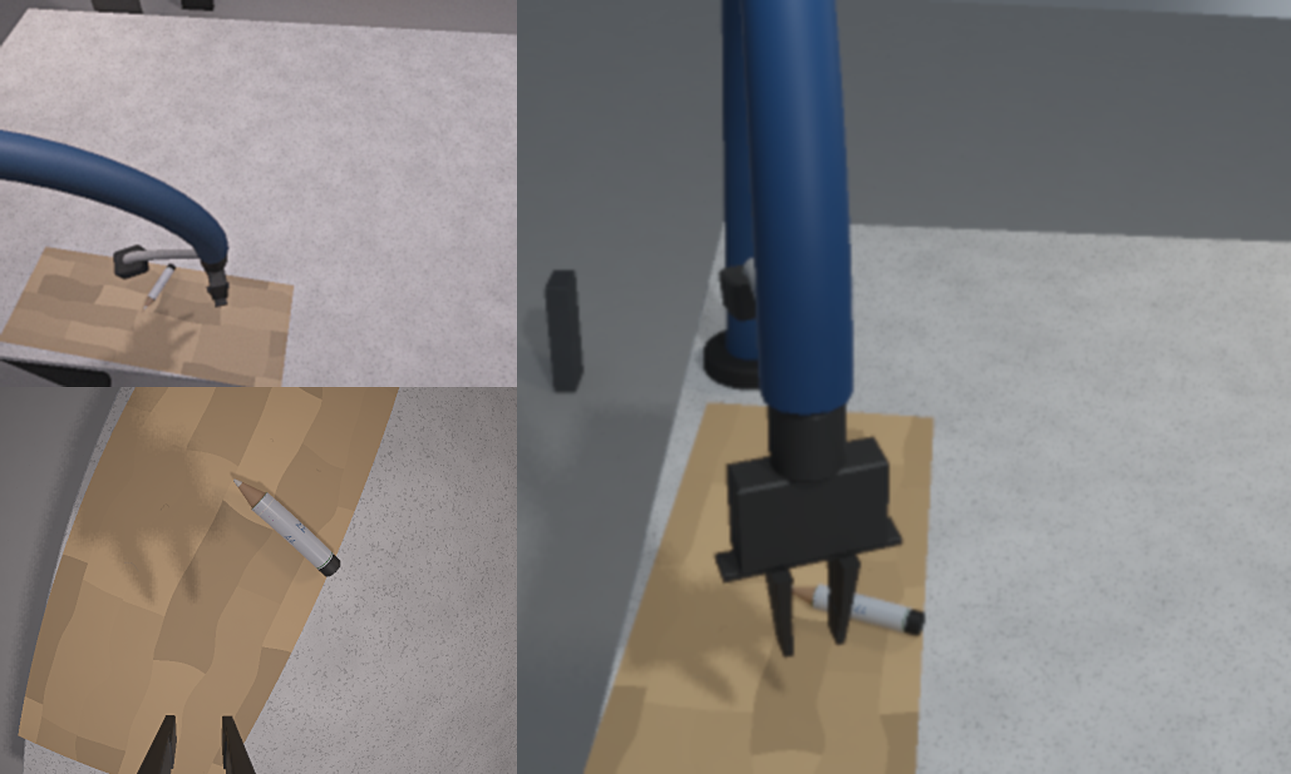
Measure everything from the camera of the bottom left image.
Need depth of the marker located at (290, 529) from the camera. In inches, please. Leave out the unit.
9.7
Depth reading at the spot at pixel (60, 610), in inches? Leave out the unit.
9.3
If I'm looking through this camera, how far away is the spot at pixel (154, 563), in inches? Leave out the unit.
9.7
How far apart are the spot at pixel (154, 563) and the marker located at (290, 529) in real space, point to point, in inches? Leave out the unit.
4.1
